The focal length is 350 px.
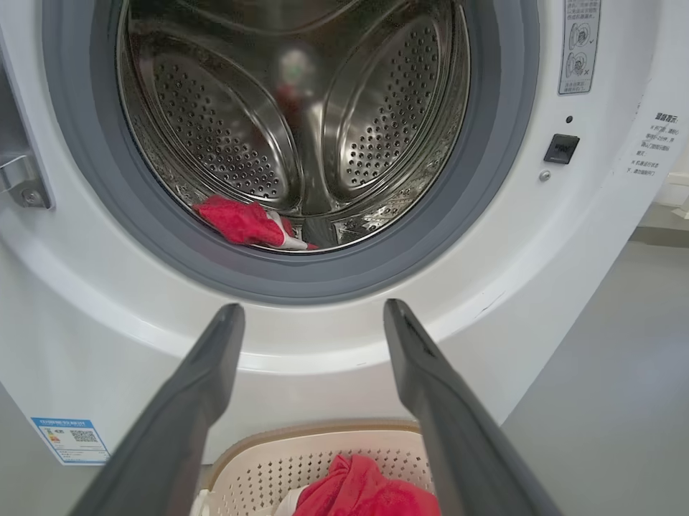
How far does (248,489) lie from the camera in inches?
15.29

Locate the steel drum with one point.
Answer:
(296, 108)

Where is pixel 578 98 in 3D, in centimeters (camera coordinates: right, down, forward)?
(16.5, -11.3, 24.8)

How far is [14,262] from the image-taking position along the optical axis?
0.24 metres

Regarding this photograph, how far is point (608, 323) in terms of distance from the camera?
0.83 m

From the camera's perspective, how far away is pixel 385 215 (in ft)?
1.13

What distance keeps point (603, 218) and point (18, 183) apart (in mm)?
433

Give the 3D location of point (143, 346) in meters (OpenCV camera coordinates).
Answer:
(-0.179, 0.079, 0.301)

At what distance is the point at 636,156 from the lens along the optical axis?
10.29 inches

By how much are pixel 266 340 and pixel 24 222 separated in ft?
0.71

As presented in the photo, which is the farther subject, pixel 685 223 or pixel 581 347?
pixel 685 223

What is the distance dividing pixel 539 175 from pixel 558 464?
471 mm

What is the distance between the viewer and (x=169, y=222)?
0.891 feet

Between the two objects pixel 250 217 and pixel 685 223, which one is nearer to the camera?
pixel 250 217

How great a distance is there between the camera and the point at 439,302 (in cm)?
34.1

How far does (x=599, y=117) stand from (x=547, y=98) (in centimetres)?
4.5

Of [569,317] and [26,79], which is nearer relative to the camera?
[26,79]

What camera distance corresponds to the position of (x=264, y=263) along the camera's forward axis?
0.32m
